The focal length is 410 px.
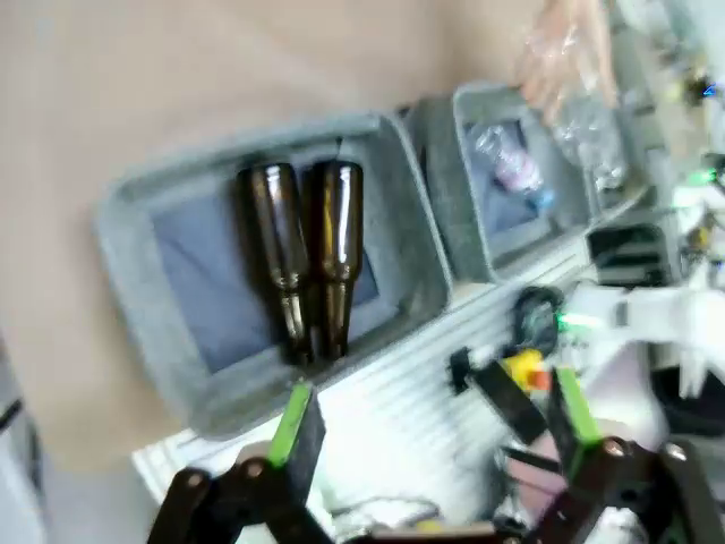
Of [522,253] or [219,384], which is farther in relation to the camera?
[522,253]

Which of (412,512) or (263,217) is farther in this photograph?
(412,512)

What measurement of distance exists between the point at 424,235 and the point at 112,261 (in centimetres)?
29.6

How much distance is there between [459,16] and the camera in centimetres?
54.5

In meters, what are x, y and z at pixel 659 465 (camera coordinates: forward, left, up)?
(0.077, -0.076, -0.048)

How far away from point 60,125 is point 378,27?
1.303 feet

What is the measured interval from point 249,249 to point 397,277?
0.558 feet

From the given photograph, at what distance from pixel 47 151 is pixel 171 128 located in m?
0.128

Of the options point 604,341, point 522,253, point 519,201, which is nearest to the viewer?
point 522,253

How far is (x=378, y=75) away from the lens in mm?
471

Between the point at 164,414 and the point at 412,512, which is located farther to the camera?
the point at 412,512

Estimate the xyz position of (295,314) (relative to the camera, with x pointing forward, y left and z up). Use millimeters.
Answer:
(379, 63, -34)

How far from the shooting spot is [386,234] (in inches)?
18.08

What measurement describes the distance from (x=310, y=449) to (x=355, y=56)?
463 millimetres

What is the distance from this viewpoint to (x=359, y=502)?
61.2cm

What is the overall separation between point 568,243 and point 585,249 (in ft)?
1.785

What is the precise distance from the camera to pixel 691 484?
0.214 ft

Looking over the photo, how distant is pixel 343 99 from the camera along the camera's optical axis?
446 mm

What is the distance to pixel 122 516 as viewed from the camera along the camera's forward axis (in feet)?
3.534

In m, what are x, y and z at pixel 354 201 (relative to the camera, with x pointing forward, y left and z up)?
(0.387, 0.008, 0.073)

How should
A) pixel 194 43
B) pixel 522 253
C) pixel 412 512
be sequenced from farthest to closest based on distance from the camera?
pixel 412 512 > pixel 522 253 > pixel 194 43

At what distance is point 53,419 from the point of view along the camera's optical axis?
0.287 m

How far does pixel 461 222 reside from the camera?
0.435 metres
